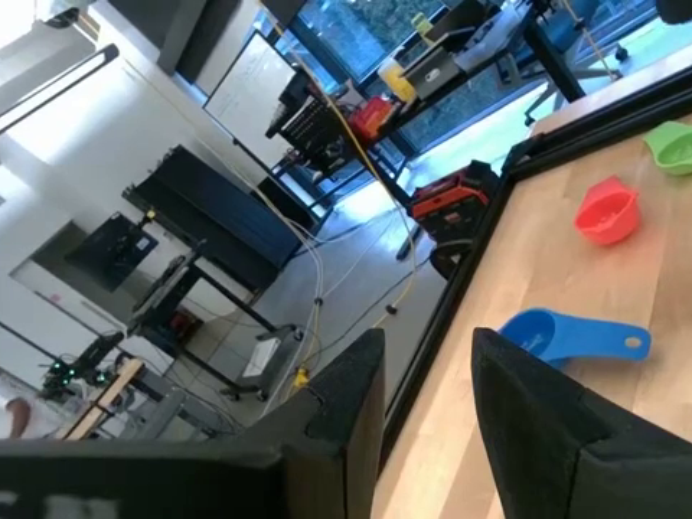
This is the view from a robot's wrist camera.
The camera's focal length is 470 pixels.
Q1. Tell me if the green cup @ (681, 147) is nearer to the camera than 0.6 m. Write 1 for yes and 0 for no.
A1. 1

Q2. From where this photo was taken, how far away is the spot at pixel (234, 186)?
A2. 4.73 m.

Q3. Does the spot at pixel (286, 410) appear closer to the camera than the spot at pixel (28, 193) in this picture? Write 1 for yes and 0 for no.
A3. 1

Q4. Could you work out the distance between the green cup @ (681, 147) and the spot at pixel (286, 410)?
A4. 0.52 m.

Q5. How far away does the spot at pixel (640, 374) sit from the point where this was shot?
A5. 0.33 m.

